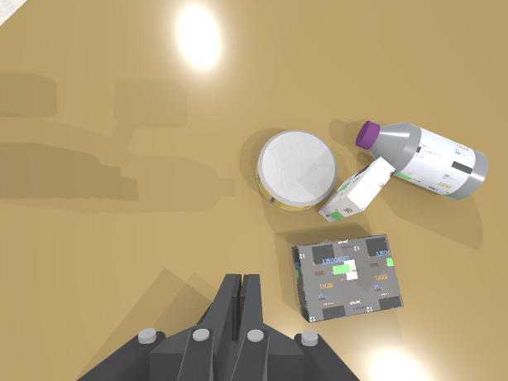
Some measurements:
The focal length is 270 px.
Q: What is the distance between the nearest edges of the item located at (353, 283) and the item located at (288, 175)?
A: ~1.5 in
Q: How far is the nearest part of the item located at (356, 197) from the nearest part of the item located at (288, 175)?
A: ~0.3 in
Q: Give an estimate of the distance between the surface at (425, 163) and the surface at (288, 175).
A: ~5.6 in
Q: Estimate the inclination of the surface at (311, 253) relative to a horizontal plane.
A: ~0 degrees
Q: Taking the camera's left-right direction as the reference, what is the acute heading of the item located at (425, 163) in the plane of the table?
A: ~23 degrees
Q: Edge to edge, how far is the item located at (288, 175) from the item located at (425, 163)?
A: ~1.3 in
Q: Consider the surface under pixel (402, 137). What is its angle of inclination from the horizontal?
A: ~34 degrees
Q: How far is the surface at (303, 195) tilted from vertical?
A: ~90 degrees
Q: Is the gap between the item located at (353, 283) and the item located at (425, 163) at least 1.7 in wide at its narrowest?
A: yes
